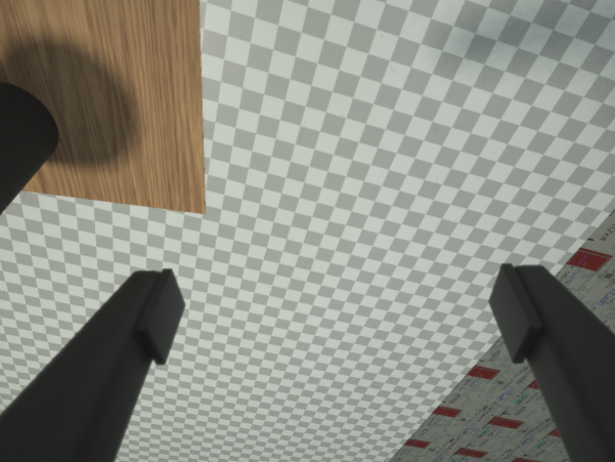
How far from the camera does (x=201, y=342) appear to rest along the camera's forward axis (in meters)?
0.347

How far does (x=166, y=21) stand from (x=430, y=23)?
127 mm

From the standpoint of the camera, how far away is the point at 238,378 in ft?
1.236

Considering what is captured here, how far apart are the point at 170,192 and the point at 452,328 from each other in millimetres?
237

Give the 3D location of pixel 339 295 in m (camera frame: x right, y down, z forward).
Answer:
(0.024, 0.049, 0.305)

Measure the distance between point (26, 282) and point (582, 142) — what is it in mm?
388

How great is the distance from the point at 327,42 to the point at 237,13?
0.045 m

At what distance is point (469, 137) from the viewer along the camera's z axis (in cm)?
22.5

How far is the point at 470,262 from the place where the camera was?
0.918 feet

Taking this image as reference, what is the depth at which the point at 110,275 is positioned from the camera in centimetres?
30.2

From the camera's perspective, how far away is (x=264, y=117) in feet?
0.732

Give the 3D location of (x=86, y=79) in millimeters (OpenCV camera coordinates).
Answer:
(-116, -80, 215)

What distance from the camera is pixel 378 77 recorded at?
0.681 ft

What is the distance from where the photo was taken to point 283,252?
0.924ft

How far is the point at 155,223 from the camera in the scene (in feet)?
0.890

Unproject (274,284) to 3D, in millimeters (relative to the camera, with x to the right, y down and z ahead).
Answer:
(-24, 40, 301)
